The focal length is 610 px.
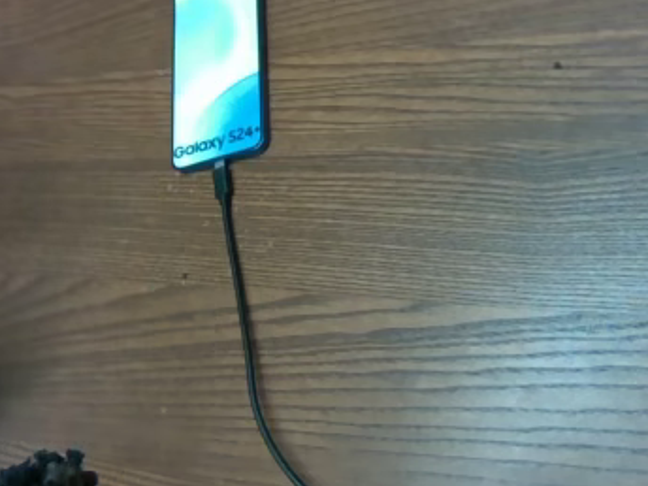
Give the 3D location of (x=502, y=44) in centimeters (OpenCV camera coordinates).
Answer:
(10.7, -11.9, 36.1)

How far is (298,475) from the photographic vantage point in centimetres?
34.8

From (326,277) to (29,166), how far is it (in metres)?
0.292

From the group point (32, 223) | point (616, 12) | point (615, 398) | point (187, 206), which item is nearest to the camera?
point (615, 398)

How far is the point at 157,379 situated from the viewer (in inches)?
16.14

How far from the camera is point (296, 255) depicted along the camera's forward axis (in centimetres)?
38.7

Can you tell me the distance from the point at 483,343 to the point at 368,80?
18.5 centimetres

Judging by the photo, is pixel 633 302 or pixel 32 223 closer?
pixel 633 302

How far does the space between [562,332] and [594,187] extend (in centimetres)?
8.0

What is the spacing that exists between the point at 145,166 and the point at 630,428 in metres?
0.363

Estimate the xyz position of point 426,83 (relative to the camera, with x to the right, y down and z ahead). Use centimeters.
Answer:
(6.4, -9.8, 37.7)

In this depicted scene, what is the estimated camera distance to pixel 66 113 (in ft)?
1.700

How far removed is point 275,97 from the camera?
16.81 inches

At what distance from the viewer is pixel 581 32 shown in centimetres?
34.0

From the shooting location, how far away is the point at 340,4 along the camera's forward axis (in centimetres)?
42.3

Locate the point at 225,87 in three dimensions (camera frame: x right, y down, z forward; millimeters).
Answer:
(-67, -108, 439)

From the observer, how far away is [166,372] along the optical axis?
408 millimetres

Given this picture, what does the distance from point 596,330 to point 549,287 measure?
0.033m

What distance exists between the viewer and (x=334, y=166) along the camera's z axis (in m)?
0.391

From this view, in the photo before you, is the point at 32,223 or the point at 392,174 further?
the point at 32,223

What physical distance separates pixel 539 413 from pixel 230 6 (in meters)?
0.349

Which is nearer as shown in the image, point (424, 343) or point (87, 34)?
point (424, 343)

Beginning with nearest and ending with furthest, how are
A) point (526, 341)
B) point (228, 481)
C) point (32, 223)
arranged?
1. point (526, 341)
2. point (228, 481)
3. point (32, 223)
